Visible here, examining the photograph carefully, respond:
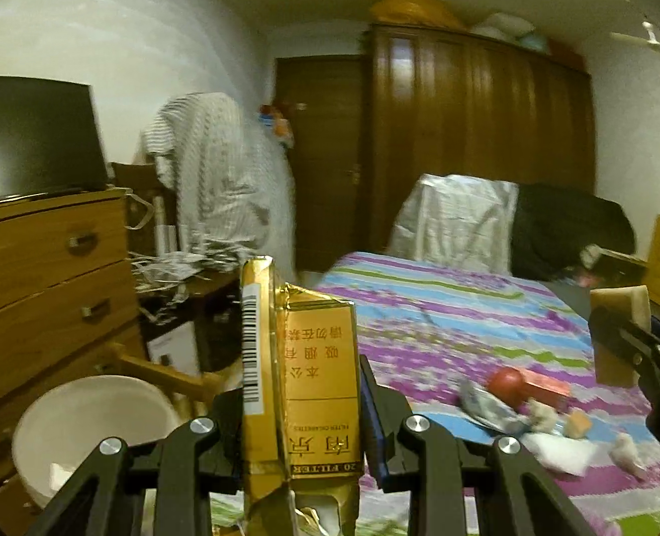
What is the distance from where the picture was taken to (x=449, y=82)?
184.1cm

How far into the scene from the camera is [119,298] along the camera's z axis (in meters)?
0.734

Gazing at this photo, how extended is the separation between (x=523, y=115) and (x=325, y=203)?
6.077 ft

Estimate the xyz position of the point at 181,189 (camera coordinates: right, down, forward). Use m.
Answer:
(-0.693, -0.382, 1.306)

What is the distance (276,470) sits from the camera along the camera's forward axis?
0.224ft

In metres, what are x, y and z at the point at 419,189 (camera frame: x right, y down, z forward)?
(0.564, -0.497, 1.838)

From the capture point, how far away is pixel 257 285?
0.300ft

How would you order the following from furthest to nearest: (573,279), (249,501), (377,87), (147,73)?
(377,87), (573,279), (147,73), (249,501)

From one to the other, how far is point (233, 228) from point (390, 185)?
1.198 metres

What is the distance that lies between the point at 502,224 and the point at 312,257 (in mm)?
1701

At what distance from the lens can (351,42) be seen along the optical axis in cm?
227.8

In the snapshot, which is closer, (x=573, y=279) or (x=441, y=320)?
(x=441, y=320)

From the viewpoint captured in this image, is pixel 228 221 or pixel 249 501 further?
pixel 228 221

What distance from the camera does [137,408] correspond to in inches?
14.12

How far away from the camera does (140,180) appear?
116.8 cm

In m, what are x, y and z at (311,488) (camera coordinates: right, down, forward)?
(-0.005, 0.067, 0.077)

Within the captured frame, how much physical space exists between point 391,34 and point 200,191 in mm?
1844

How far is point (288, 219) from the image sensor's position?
2.121 m

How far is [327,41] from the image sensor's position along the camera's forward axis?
2316 millimetres

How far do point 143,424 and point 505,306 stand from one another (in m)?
0.999

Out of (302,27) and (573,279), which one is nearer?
(573,279)

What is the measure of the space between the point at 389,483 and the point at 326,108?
2.864 meters

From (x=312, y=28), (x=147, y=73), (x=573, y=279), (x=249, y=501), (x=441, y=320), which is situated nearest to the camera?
(x=249, y=501)
